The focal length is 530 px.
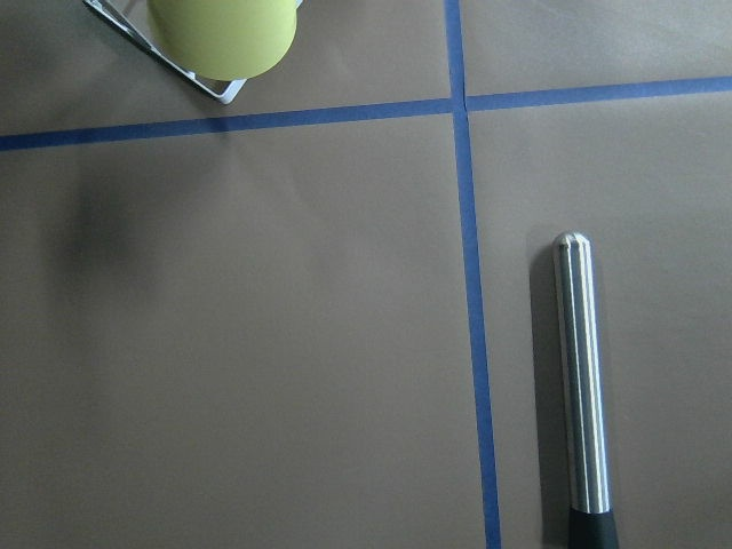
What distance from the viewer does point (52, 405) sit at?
350 mm

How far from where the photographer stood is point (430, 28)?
349 mm

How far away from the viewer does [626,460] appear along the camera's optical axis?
0.346 meters

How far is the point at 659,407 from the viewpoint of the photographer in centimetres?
34.6

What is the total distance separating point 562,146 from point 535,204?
4.1 centimetres

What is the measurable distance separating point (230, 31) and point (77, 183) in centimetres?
17.8

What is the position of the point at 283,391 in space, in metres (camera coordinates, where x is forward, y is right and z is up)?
(0.349, -0.055, -0.075)

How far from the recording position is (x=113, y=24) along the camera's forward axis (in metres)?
0.342

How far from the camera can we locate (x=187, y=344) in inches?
13.76

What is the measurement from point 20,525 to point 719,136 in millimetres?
527

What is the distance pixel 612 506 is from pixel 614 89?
0.267m

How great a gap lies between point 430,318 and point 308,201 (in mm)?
111

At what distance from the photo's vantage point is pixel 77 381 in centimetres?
35.0

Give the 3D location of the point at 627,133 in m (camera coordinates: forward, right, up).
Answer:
(0.347, 0.170, 0.094)

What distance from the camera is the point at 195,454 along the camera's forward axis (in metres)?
0.349

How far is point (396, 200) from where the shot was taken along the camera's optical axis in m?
0.349

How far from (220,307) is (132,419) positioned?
94mm

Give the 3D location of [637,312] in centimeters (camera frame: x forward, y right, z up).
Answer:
(34.6, 17.7, -2.3)
